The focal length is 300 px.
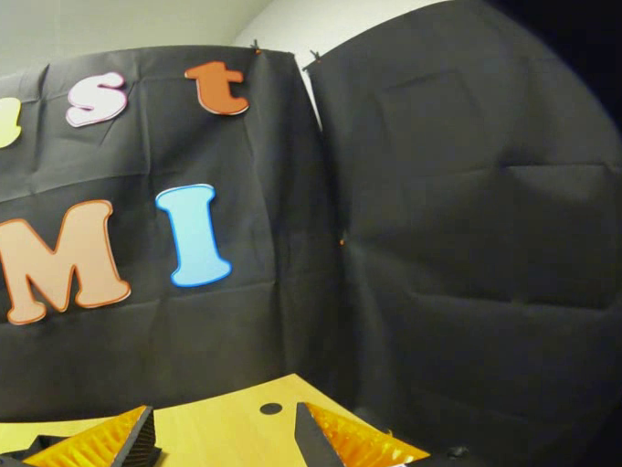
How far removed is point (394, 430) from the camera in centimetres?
89.8

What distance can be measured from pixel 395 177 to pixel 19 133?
1.119 meters

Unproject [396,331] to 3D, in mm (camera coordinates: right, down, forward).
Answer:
(304, 340, 937)

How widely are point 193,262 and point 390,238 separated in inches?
23.81

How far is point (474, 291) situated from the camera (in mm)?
745

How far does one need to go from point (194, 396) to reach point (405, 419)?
0.764m

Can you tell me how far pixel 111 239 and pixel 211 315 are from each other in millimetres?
348

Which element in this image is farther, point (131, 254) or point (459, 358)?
point (459, 358)

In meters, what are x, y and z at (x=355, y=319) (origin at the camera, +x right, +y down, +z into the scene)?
(0.172, 0.331, 1.038)

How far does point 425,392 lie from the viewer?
832mm

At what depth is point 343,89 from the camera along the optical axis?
1.011 m

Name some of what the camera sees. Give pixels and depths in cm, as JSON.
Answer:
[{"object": "tabletop", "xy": [270, 408], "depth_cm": 61.0}]

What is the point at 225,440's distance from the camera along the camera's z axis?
18.28 inches

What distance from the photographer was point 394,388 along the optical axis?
925 millimetres

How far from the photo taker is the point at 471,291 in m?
0.751

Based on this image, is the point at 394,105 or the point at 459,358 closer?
the point at 459,358

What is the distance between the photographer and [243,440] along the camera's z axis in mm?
468

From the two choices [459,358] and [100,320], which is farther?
[459,358]
